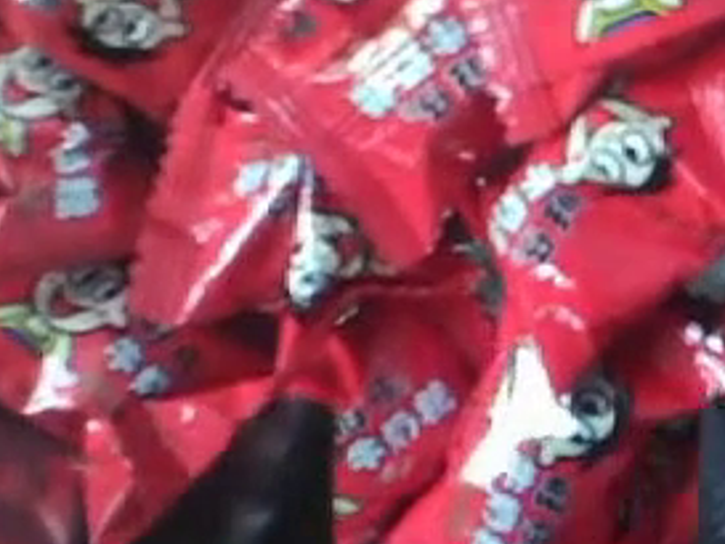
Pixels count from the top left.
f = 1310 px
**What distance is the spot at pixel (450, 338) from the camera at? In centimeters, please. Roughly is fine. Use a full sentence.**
Along the camera's viewing axis, the spot at pixel (450, 338) is 15 centimeters out.

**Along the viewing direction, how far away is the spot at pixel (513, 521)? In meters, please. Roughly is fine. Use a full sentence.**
The z-distance from the camera to the spot at pixel (513, 521) is 0.15 meters.

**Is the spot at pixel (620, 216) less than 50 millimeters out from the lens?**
No.

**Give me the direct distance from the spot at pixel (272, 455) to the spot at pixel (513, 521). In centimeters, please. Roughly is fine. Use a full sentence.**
The spot at pixel (513, 521) lies at a distance from the spot at pixel (272, 455) of about 5 centimeters.

